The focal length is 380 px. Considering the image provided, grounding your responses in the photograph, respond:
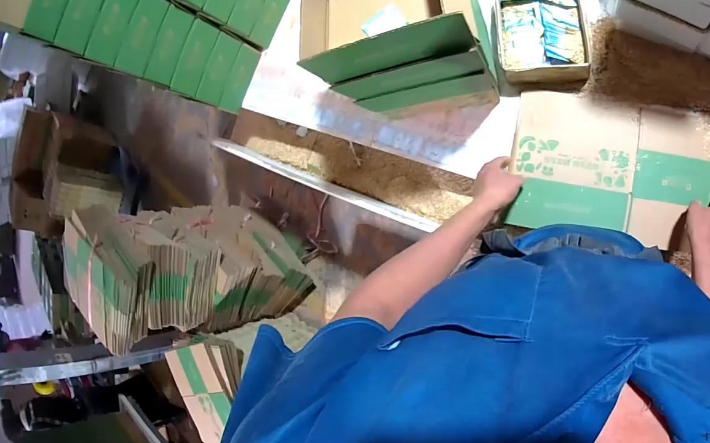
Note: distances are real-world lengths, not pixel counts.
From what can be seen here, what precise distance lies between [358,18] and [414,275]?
0.41m

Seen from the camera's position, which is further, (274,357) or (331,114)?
(331,114)

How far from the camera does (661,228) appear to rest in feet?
1.74

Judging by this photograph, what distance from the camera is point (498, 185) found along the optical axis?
571 millimetres

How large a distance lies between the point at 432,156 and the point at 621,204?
0.40m

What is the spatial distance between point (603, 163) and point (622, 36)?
28.3cm

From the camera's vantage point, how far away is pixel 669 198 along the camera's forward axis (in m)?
0.53

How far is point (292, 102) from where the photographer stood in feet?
3.12

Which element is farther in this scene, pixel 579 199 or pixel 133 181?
pixel 133 181

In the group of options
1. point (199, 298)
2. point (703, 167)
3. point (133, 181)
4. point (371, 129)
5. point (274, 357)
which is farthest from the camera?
point (133, 181)

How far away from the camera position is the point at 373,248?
1.64 meters

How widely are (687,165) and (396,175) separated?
2.198 feet

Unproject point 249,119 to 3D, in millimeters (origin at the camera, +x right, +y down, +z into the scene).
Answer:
(-367, -329, 1211)

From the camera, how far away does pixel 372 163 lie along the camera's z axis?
3.252 ft

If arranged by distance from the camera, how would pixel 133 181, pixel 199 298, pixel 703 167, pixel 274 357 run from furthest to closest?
pixel 133 181 > pixel 199 298 > pixel 703 167 > pixel 274 357

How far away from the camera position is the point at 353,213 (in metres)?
1.67

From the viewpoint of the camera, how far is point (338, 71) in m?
0.52

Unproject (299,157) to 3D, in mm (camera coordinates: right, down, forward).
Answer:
(-162, -177, 1063)

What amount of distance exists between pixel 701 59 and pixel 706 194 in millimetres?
276

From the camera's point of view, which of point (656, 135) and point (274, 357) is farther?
point (656, 135)

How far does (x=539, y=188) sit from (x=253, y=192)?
157.8cm

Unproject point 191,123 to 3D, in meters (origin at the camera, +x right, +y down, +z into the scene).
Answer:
(-1.071, -0.573, 2.207)

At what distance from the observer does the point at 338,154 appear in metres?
1.03
